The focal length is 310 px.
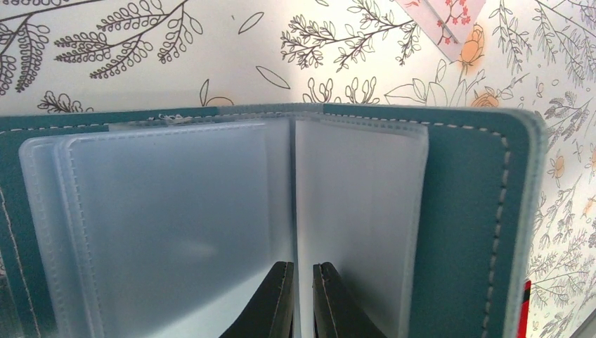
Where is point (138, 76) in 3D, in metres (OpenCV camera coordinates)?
(-0.046, -0.026, 0.086)

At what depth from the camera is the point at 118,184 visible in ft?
0.265

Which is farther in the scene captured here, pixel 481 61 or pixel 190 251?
pixel 481 61

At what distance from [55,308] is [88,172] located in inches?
1.48

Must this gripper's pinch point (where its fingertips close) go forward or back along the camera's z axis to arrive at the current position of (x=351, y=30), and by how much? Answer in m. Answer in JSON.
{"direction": "forward", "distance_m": 0.020}

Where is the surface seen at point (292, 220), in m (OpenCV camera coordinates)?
(-0.003, 0.020, 0.118)

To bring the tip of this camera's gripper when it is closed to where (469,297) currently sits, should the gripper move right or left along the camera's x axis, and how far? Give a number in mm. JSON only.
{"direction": "right", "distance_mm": 31}

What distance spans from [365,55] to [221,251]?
0.301 feet

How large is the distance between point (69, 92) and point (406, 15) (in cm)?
12.3

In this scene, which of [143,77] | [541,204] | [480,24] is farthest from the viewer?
[541,204]

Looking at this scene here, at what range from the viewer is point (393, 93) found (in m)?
0.131

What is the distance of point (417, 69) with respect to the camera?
0.135 m

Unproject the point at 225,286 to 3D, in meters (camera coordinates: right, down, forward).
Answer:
(-0.026, 0.042, 0.108)

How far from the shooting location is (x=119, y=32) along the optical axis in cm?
8.2

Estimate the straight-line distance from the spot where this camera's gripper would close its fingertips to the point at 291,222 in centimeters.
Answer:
2.7

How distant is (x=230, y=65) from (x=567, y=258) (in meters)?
0.319

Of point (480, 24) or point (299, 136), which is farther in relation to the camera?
point (480, 24)

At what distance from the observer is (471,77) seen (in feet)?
0.502

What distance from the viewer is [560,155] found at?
0.705ft

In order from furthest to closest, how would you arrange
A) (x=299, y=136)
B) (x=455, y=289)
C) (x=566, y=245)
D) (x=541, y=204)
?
(x=566, y=245) > (x=541, y=204) > (x=299, y=136) > (x=455, y=289)

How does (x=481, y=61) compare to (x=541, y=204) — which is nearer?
(x=481, y=61)

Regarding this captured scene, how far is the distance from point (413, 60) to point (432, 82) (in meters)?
0.016

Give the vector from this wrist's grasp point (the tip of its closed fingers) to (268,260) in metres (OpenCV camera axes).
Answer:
(-0.013, 0.000, 0.020)

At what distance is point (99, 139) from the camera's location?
0.246ft

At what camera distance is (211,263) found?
102mm

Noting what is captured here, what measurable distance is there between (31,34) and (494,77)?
19.2cm

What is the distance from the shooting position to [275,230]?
115 millimetres
